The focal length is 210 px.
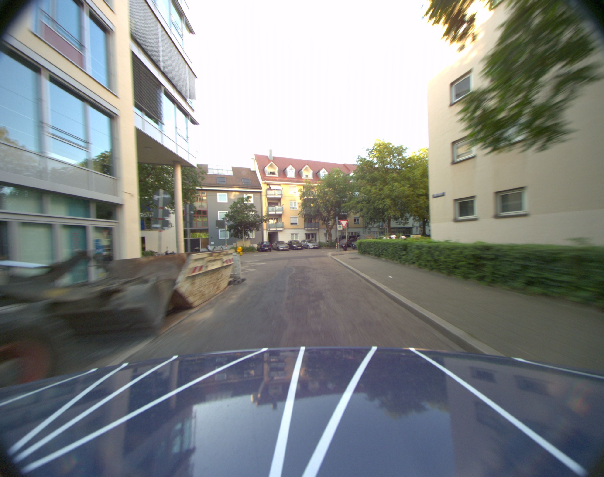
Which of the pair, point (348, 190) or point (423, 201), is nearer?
point (423, 201)

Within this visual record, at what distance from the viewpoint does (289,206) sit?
125 ft

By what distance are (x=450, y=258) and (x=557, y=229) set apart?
384cm

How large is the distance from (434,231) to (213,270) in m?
10.8

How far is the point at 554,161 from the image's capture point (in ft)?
23.3

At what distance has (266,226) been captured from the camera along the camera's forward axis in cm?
3647

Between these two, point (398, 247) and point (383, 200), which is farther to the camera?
point (383, 200)

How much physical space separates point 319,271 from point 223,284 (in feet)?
16.6

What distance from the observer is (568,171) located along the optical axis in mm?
6835

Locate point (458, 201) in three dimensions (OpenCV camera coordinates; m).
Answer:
(7.33, -1.86, 10.04)

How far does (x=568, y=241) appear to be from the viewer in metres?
6.89

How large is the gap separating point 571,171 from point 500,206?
2071 millimetres

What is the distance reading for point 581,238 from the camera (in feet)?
21.7

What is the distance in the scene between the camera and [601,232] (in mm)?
6282

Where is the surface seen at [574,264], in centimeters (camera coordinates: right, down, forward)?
(477, 42, 373)

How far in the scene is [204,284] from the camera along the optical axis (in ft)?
18.1

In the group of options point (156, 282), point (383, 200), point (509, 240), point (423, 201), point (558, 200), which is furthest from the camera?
point (383, 200)

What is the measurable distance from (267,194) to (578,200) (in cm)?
3402

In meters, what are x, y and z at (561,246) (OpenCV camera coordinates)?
(8.55, 0.17, 7.03)

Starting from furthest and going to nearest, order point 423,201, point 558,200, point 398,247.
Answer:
point 423,201, point 398,247, point 558,200

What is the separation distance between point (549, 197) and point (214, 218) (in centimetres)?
3450

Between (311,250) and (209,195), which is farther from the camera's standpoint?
(209,195)

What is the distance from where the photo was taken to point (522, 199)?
26.2 feet
